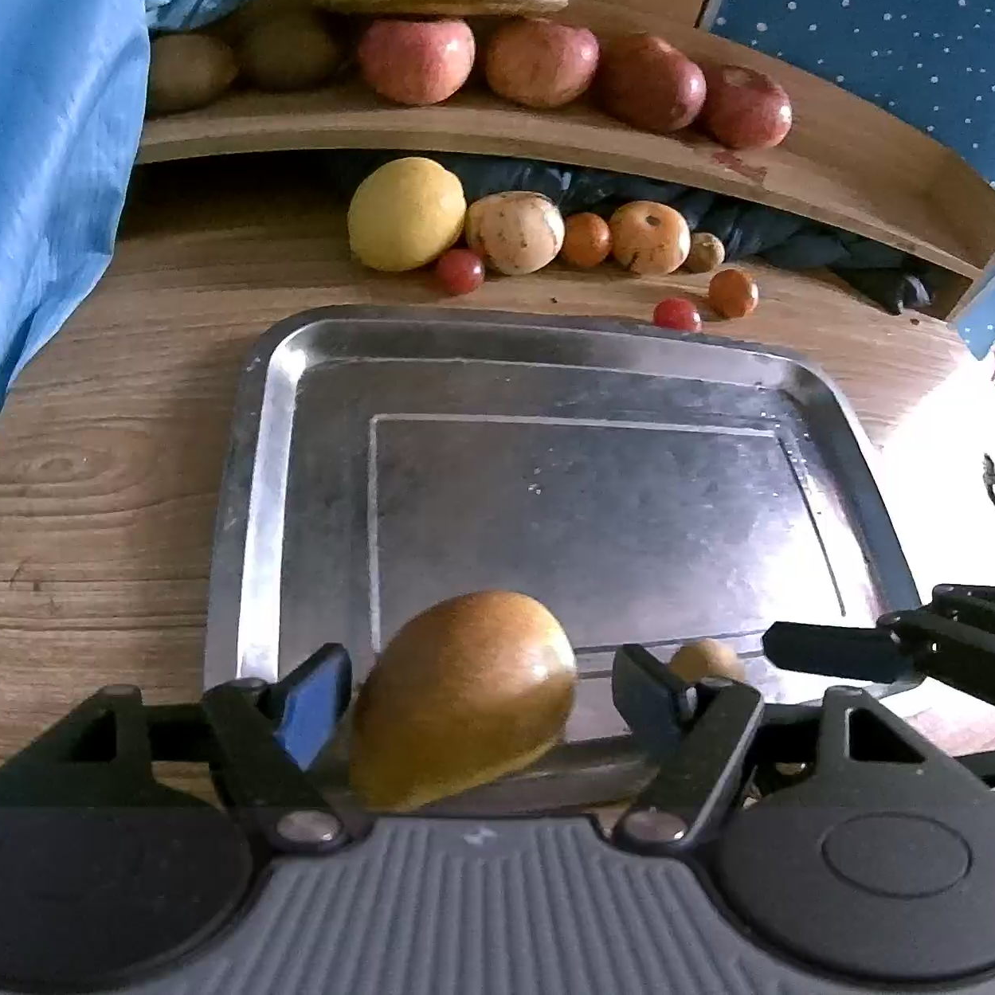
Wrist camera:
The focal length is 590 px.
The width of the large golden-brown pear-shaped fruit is 61 millimetres.
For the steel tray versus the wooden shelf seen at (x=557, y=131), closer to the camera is the steel tray.
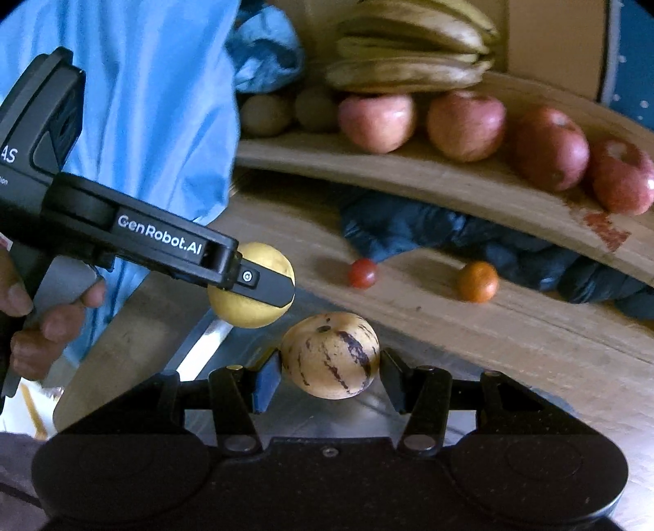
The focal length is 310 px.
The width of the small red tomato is 22 millimetres.
